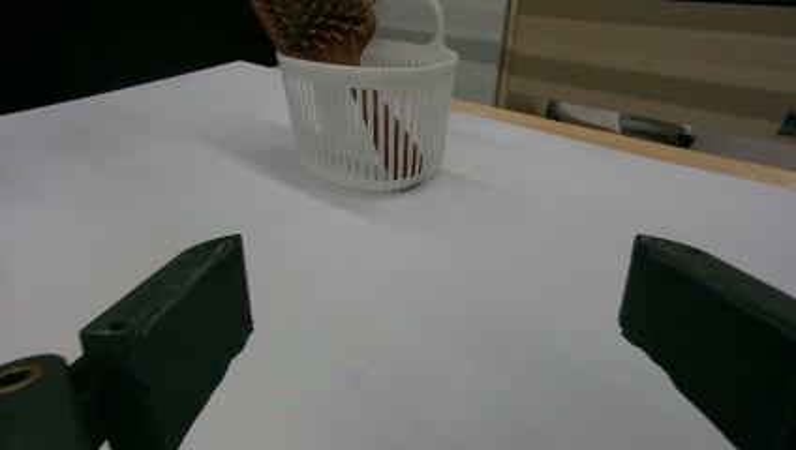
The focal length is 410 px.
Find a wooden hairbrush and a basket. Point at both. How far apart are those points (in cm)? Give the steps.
Wooden hairbrush: pixel (321, 30), depth: about 30.0 cm
Basket: pixel (368, 109), depth: about 27.6 cm
Offset across the image: about 7.5 cm
Depth offset = 30.0 - 27.6 = 2.4 cm
Straight-line distance = sqrt(offset across the image^2 + depth offset^2) = sqrt(7.5^2 + 2.4^2) = 7.9 cm
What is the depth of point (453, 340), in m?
0.203
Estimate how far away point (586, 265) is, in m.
0.250
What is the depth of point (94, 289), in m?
0.231
